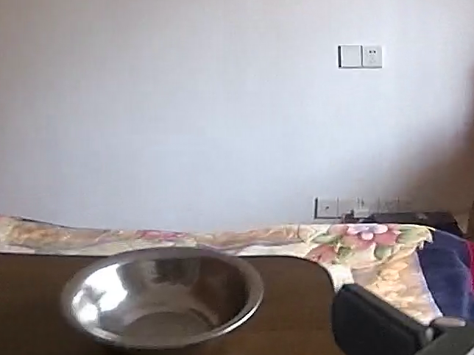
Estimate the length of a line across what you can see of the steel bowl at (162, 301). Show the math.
True span ~ 12.5 cm
Opposite edges: (61, 302), (260, 302)
Span in pixels = 260 - 61 = 199 px
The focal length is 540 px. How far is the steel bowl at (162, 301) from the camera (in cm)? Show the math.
Distance = focal length * true span / span in pixels = 540 * 12.5 / 199 = 33.9 cm
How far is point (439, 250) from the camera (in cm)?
111.2
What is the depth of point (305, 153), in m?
2.016
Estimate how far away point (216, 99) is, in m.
2.044
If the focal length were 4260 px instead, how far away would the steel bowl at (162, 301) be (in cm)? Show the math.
Distance = focal length * true span / span in pixels = 4260 * 12.5 / 199 = 267.6 cm
